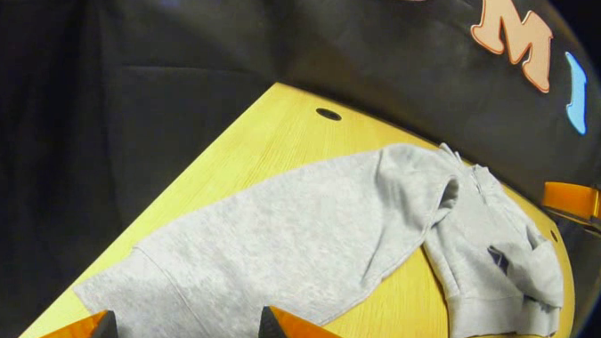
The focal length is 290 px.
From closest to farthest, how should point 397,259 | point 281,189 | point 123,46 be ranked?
point 397,259, point 281,189, point 123,46

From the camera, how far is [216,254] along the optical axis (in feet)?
0.666

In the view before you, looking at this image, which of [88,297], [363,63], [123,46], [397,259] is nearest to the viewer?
[88,297]

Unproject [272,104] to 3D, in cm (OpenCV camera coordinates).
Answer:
(-4.9, -14.6, 55.8)

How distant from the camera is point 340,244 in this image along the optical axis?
0.269m

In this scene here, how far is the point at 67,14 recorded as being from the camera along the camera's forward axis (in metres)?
0.288

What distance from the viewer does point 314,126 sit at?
0.520 metres

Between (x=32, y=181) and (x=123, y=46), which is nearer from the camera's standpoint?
(x=32, y=181)

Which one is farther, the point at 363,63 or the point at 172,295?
the point at 363,63

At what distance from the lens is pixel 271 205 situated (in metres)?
0.278

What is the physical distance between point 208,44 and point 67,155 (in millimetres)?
397

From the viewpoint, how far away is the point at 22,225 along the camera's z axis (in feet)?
0.983

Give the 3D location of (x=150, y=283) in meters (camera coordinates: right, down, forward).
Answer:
(-0.097, 0.089, 0.158)

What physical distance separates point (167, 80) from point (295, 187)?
423 mm

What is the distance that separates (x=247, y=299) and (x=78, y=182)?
19.98 inches

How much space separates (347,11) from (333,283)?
585 mm

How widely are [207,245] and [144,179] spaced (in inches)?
21.73

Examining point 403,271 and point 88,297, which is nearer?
point 88,297

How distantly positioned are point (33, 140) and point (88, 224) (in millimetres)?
314

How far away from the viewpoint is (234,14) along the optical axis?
52.6 centimetres

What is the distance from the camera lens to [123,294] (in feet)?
0.467

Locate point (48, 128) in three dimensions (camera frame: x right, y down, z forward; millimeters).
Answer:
(-407, -95, 335)

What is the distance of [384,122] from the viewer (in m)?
0.681
